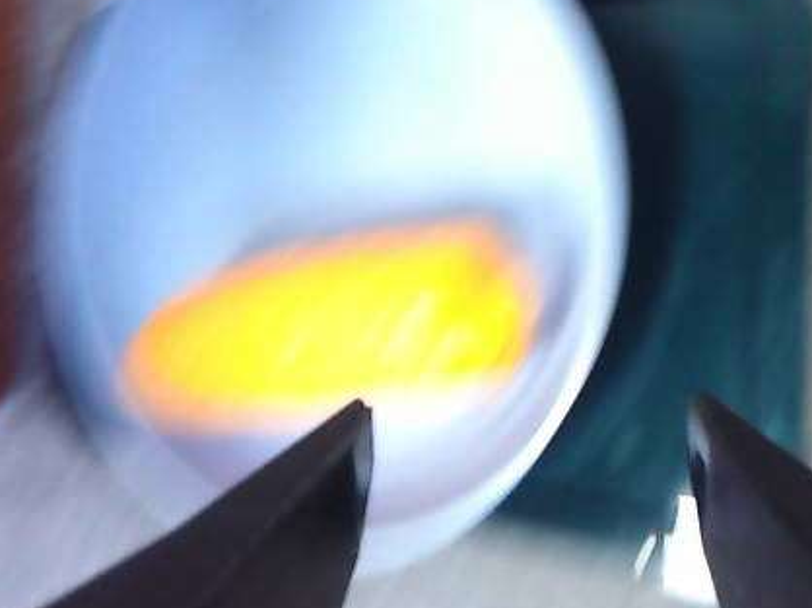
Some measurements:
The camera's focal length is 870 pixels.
Query: Is the plate located at 338,43 too far for the gripper's fingertips, given they can travel 9.7 cm at most? Write 1 for yes and 0 for no.
Result: 1
Query: Tell me: right or left, which direction moves the gripper toward the blurred corn located at 338,327?
Result: left
Query: In image coordinates, must the blurred corn located at 338,327 move up or down to reach the plate located at 338,43?
Result: up
